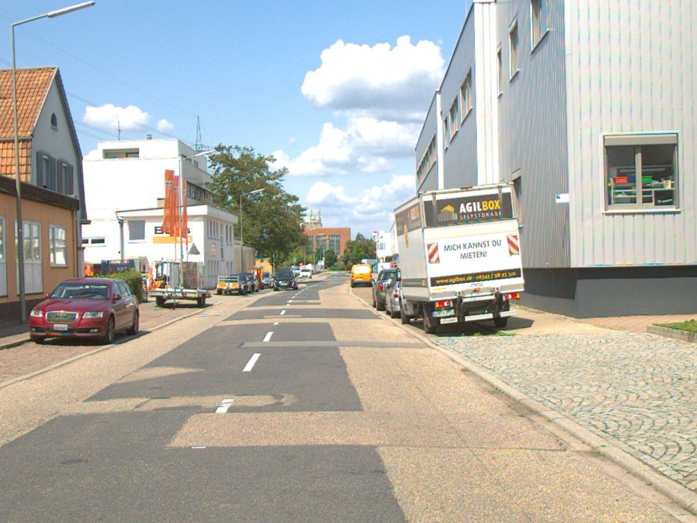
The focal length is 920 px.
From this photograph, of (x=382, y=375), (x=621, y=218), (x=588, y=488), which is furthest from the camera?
(x=621, y=218)

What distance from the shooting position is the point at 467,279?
21.3 metres

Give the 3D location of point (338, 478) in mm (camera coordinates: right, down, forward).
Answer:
(-69, 1505, 6667)

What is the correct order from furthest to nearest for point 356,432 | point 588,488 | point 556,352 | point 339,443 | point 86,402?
point 556,352
point 86,402
point 356,432
point 339,443
point 588,488

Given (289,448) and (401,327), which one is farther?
(401,327)

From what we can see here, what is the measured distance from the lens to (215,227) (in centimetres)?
7541

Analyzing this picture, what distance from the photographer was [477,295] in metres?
21.3

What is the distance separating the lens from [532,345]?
17150mm

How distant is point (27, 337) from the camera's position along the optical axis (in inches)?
875

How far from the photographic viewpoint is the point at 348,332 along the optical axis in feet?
75.6

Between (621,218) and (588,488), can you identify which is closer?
(588,488)

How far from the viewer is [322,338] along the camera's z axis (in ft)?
67.0

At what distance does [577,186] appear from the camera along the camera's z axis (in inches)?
905

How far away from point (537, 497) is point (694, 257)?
1823 centimetres

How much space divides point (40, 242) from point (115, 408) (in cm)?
2069

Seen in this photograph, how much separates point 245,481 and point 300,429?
223cm

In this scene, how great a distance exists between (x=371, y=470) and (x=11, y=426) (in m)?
4.63

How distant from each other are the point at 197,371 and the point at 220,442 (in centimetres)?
624

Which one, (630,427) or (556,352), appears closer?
(630,427)

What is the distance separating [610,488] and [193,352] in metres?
12.1

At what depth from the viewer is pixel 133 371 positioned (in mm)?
14909

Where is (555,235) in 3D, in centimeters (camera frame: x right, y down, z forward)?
(559, -66, 2498)

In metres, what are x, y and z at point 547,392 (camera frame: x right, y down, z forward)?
(2.45, 1.54, 11.38)
